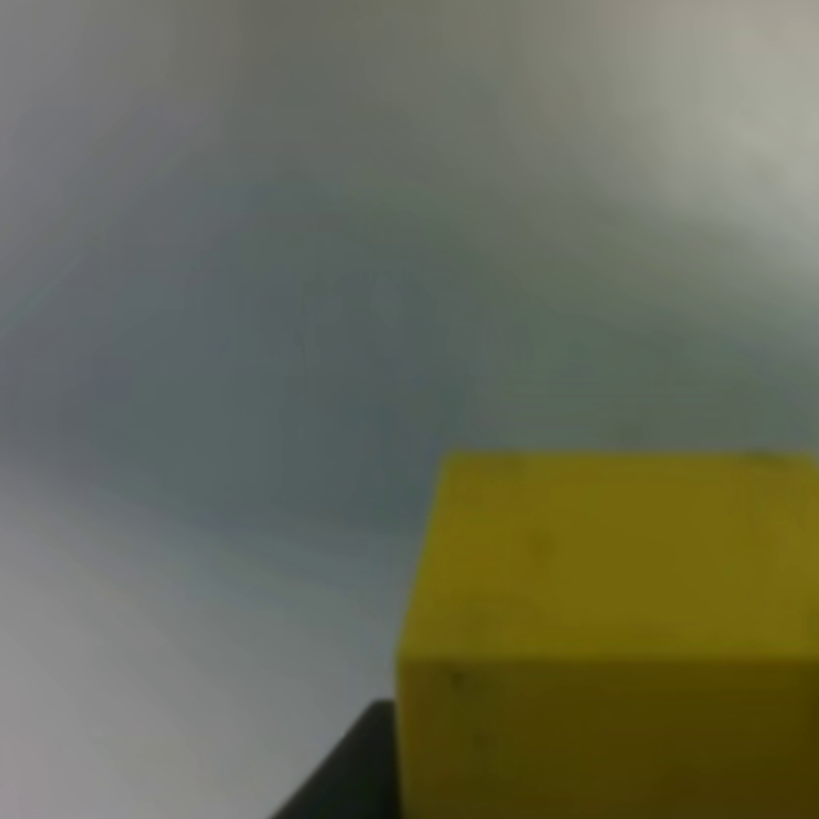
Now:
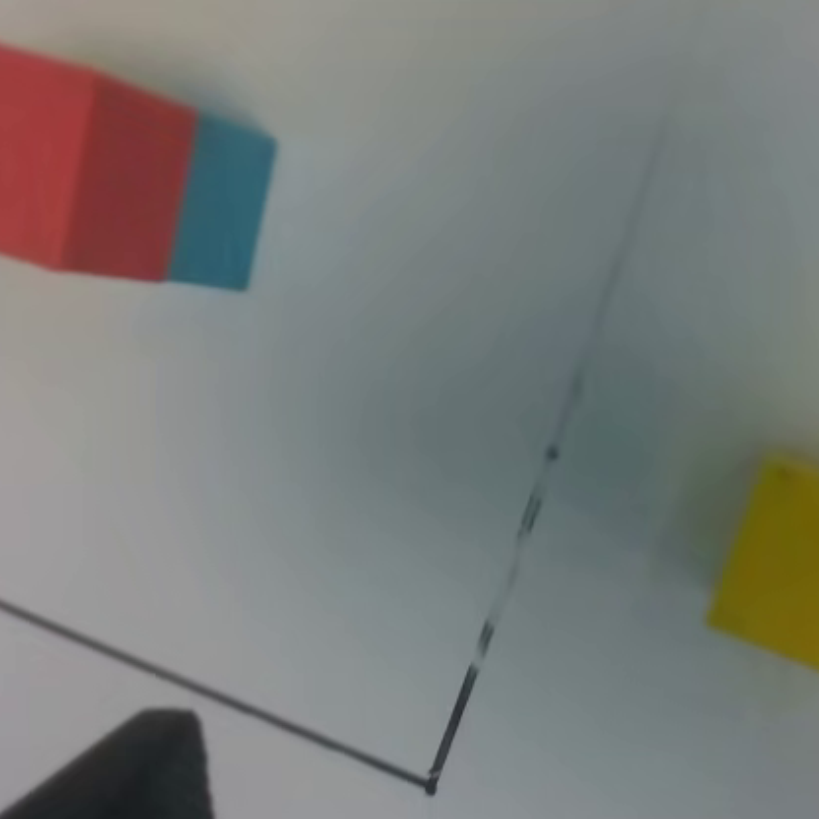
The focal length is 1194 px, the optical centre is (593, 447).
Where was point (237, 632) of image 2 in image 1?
out of view
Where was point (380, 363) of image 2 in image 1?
out of view
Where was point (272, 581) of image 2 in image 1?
out of view
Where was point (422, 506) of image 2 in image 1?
out of view
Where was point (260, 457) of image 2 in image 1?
out of view
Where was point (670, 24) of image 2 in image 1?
out of view
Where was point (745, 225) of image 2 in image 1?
out of view
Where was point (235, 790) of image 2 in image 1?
out of view
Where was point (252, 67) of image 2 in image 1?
out of view
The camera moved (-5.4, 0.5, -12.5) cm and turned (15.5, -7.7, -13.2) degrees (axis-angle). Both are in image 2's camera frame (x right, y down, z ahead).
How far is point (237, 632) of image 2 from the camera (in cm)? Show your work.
Match in image 1: out of view, so can't triangulate
Estimated depth ~ 33.1 cm
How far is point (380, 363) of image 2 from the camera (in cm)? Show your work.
Match in image 1: out of view, so can't triangulate
Estimated depth ~ 31.4 cm
